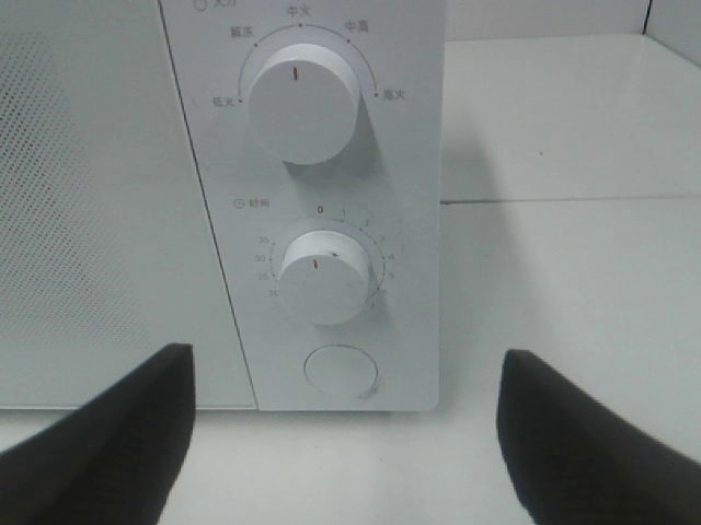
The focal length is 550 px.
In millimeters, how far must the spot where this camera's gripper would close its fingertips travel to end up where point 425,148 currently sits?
106

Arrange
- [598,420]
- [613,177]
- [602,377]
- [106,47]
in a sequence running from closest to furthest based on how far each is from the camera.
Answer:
[598,420] → [106,47] → [602,377] → [613,177]

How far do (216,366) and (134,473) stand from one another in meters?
0.186

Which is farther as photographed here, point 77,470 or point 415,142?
point 415,142

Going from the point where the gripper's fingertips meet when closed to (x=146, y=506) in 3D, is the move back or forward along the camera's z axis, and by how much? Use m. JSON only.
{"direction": "back", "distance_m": 0.026}

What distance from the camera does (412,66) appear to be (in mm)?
184

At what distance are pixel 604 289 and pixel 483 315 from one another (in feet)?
0.283

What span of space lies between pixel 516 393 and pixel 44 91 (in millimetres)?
189

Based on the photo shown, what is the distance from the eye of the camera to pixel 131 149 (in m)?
0.210

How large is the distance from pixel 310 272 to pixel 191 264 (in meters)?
0.059

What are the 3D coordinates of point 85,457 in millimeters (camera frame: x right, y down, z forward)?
(-34, 28, 72)

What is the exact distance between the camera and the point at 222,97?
0.195m

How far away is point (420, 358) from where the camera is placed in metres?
0.256

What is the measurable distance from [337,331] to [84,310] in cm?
11.8

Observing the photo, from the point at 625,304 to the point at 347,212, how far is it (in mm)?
234

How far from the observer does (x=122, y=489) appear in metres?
0.083

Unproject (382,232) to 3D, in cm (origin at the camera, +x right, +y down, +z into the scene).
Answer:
(1.3, -0.4, 21.9)

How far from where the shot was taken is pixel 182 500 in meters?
0.263

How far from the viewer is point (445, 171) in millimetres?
543

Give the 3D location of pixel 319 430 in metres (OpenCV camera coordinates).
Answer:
(-0.017, 0.100, 0.289)

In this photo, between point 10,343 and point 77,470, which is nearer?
point 77,470

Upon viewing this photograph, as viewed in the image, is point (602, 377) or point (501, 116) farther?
point (501, 116)

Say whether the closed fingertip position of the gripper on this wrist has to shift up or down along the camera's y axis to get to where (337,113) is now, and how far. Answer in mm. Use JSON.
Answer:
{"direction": "up", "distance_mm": 73}

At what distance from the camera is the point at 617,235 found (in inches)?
16.71

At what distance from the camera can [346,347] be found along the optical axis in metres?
0.253

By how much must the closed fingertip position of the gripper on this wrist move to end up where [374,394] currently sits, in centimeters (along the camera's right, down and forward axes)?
(1.1, 4.4, 14.9)

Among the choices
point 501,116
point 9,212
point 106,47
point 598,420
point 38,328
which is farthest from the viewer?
point 501,116
